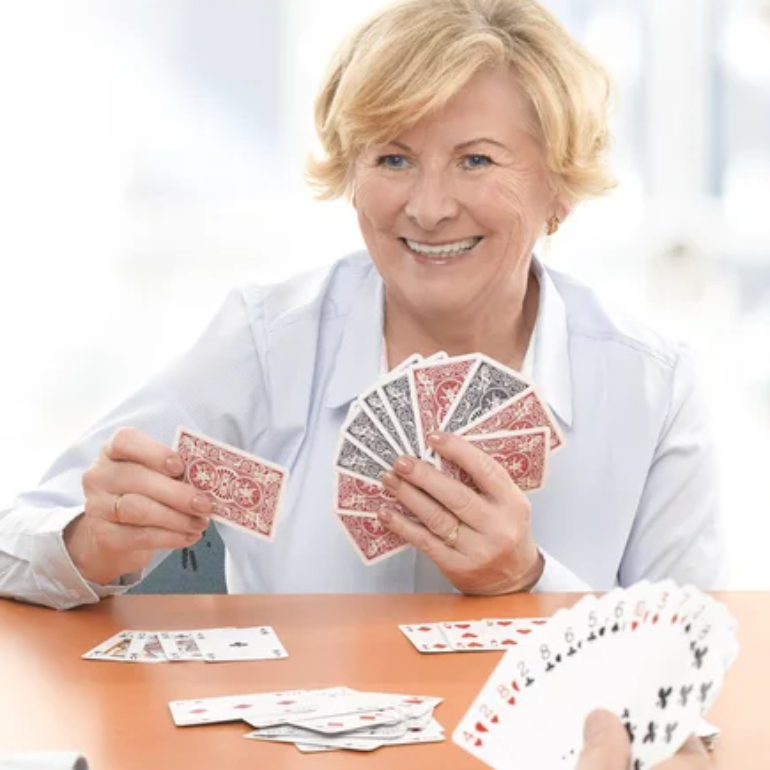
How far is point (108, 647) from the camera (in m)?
2.068
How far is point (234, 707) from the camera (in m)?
1.799
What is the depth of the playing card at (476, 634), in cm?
212.3
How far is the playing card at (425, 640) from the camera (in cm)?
211.5
